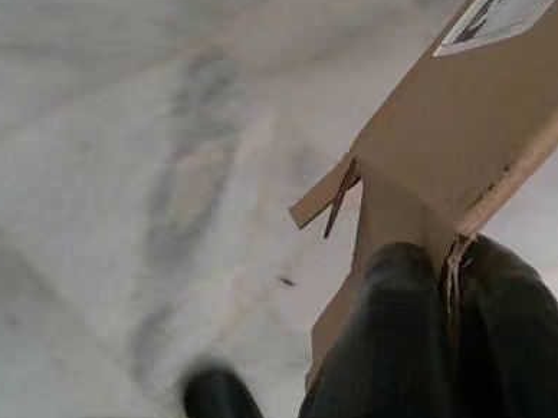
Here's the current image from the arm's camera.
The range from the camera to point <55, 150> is 711 mm.
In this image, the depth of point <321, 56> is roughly 736 mm.
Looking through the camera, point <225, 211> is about 695 mm away.
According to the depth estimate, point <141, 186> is 701 mm from the camera.
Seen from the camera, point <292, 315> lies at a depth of 678 mm.
